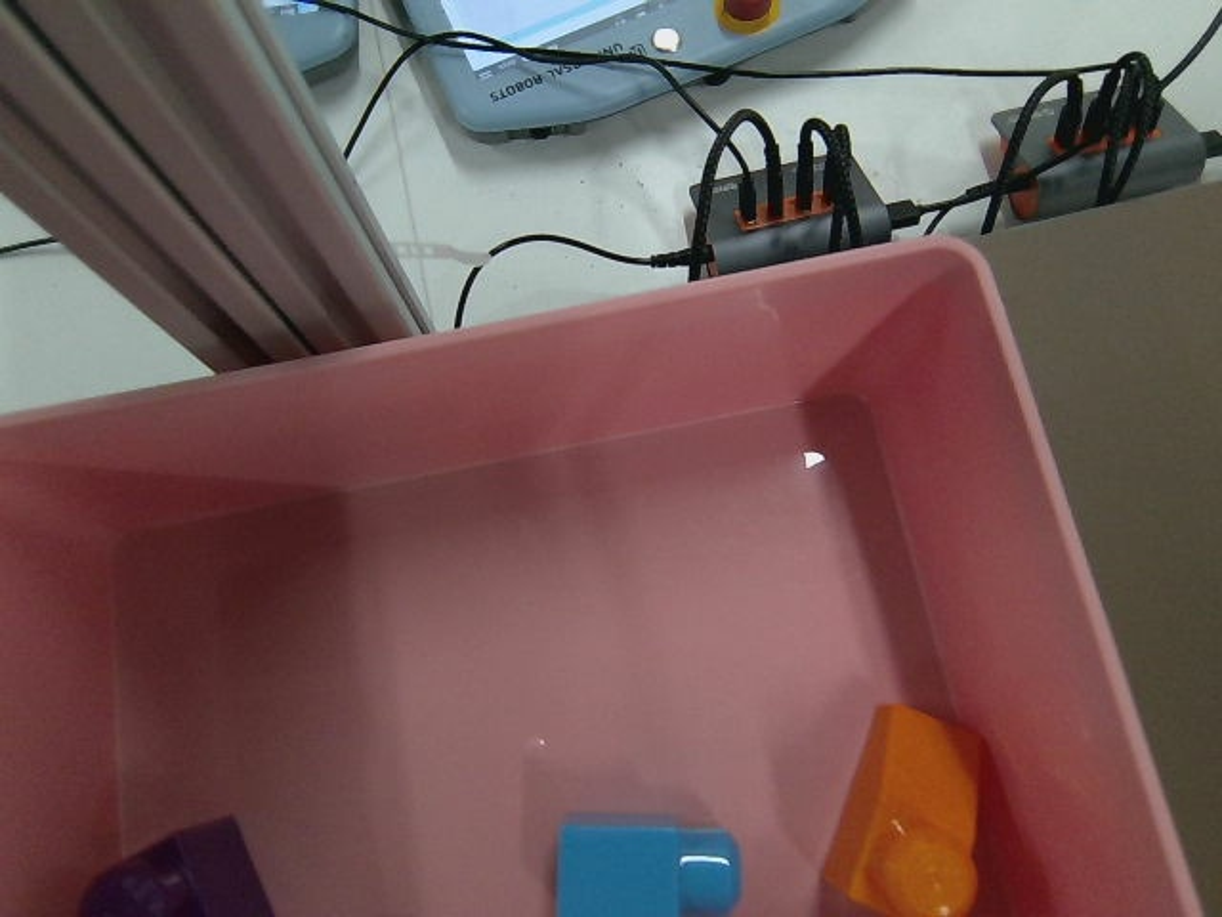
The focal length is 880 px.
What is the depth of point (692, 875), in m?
0.275
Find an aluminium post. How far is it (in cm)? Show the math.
Pixel: (210, 211)
Endpoints: (66, 244), (312, 113)
Size in pixels = √((312 − 66)² + (244 − 113)²) = 279 px
Physical size ≈ 6.4 cm
Distance = focal length × physical size / size in pixels = 880 × 6.4 / 279 = 20.2 cm
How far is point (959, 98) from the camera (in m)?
0.524
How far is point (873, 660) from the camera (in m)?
0.322
